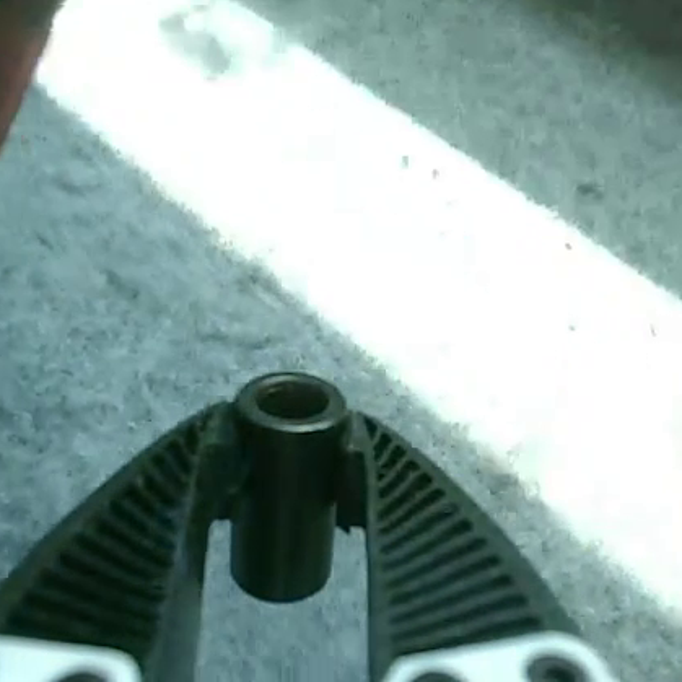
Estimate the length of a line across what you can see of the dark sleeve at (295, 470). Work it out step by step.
Physical span ≈ 3.6 cm
Endpoints: (292, 371), (299, 599)
Apparent span = √((299 - 292)² + (599 - 371)²) = 228 px
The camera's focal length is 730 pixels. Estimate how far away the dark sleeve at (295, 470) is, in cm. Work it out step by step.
Distance from the camera = focal length · physical span / apparent span = 730 · 3.6 / 228 = 11.5 cm
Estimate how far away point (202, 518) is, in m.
0.100
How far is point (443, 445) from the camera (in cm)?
23.4
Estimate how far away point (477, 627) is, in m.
0.080
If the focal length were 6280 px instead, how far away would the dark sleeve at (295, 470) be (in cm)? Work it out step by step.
Distance from the camera = focal length · physical span / apparent span = 6280 · 3.6 / 228 = 99.2 cm
